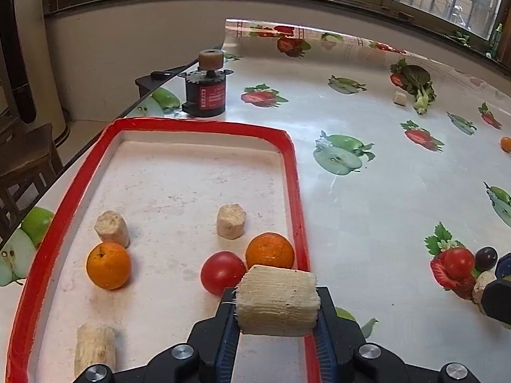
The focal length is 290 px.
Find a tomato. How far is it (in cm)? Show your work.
Location: (222, 272)
Edge pixels: (205, 288), (237, 256)
Size in pixels = sqrt((237 - 205)^2 + (288 - 256)^2) = 45 px
Physical size: about 3.2 cm
Distance from the camera = focal length * physical size / size in pixels = 290 * 3.2 / 45 = 20.6 cm
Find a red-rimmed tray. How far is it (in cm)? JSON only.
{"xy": [182, 169], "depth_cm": 29.2}
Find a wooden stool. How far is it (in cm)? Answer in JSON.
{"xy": [26, 160], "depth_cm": 71.7}
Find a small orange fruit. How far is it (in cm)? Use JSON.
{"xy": [108, 263], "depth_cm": 18.2}
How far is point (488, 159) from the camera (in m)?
0.429
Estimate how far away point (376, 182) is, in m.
0.328
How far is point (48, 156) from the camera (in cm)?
75.7
